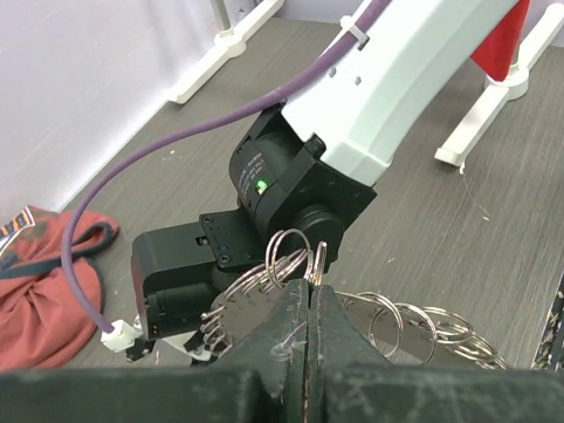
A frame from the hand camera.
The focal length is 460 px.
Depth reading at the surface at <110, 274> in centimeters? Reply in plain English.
64.0 cm, roughly.
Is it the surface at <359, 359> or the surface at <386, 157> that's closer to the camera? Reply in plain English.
The surface at <359, 359> is the nearer one.
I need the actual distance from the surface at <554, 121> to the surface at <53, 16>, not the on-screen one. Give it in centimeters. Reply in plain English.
About 72.4 cm apart.
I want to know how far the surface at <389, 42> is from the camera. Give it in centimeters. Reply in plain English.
Maybe 22.7 cm.
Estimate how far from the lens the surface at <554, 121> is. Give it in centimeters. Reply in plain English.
Close to 59.5 cm.
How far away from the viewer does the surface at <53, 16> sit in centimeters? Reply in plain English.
The depth is 70.4 cm.
